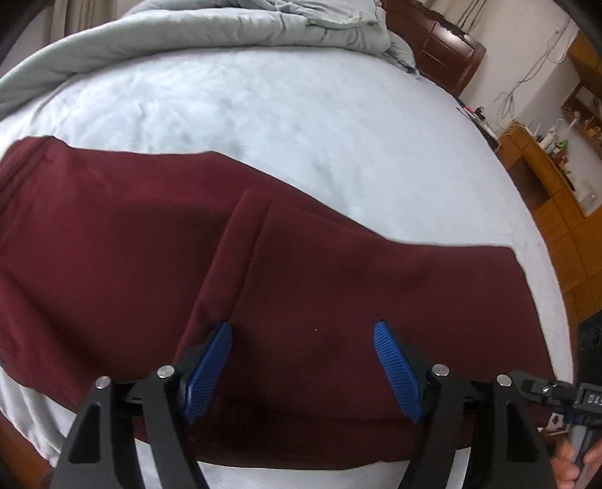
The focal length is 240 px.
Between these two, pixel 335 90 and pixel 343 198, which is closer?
pixel 343 198

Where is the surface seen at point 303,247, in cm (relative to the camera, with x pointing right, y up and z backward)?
(0.2, -0.2, -15.3)

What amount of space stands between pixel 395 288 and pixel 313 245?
0.210ft

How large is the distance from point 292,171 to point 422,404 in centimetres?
24.0

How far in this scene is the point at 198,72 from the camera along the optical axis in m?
0.335

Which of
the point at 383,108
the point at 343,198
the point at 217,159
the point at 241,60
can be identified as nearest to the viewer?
the point at 217,159

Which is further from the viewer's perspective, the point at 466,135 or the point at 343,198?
the point at 466,135

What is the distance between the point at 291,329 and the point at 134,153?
0.213m

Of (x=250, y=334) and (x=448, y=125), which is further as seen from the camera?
(x=448, y=125)

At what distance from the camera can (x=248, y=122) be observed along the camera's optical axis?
28.3cm

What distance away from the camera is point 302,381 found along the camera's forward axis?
0.120 meters

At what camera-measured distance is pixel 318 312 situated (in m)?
0.139

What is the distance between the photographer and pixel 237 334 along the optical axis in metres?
0.123

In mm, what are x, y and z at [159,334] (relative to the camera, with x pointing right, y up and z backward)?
(-79, -49, -111)

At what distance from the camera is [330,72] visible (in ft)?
1.775

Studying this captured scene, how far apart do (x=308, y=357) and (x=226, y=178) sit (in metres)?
0.143

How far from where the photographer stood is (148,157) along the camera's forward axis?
18.0 cm

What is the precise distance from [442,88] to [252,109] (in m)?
1.734

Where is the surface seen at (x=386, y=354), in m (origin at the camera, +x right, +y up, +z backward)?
(0.040, -0.051, -0.100)

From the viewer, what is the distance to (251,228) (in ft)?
0.495

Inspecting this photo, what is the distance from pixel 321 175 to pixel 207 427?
259mm

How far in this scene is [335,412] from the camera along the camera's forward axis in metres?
0.115

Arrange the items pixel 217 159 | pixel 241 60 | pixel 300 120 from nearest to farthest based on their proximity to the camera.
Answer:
pixel 217 159 < pixel 300 120 < pixel 241 60
